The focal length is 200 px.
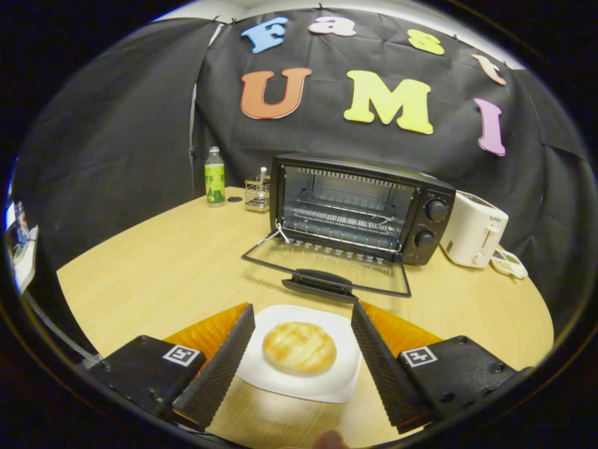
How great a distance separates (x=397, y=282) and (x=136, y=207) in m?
0.906

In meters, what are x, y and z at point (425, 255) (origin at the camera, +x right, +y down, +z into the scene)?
(0.231, 0.066, 0.311)

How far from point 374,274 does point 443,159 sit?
0.599m

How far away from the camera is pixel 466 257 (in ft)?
1.054

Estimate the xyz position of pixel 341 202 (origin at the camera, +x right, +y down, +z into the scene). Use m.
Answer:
(0.114, -0.069, 0.535)

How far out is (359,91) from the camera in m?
0.568

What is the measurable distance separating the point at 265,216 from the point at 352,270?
29.7cm

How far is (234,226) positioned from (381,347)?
1.412 ft

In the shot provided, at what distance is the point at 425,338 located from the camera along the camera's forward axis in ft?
0.244

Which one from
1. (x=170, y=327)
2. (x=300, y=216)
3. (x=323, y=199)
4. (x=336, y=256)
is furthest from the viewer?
(x=323, y=199)

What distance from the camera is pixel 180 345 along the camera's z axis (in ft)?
0.233

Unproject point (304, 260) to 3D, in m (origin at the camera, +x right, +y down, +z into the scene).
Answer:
(0.009, 0.072, 0.349)

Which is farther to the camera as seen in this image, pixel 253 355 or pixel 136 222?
pixel 136 222

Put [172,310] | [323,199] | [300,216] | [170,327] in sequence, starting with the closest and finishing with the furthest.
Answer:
[170,327] < [172,310] < [300,216] < [323,199]

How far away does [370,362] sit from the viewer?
81 mm

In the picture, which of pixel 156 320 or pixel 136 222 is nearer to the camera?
pixel 156 320

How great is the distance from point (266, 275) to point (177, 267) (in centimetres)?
15.6

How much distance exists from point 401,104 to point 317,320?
0.809 m

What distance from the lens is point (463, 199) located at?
1.083ft

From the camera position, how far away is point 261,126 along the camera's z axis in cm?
70.2

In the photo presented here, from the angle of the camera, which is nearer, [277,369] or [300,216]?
[277,369]

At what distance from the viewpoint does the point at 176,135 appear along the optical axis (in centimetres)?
67.6

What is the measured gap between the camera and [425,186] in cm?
26.8
